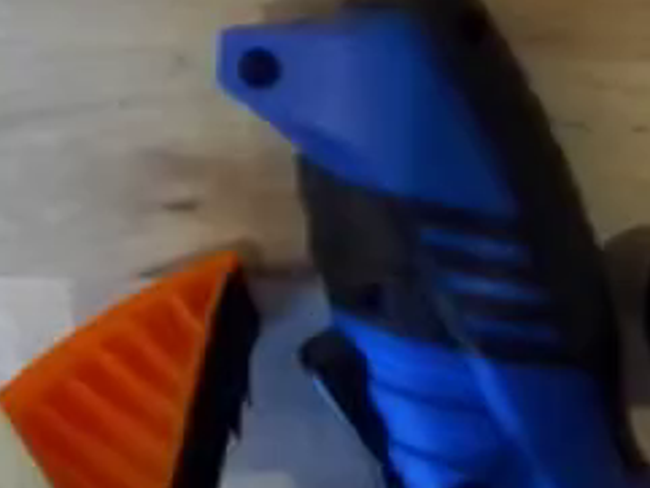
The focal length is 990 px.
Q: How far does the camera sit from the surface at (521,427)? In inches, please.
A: around 7.3 inches
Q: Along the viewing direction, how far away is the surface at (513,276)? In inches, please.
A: around 7.3 inches
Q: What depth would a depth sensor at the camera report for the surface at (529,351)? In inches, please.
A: around 7.3 inches
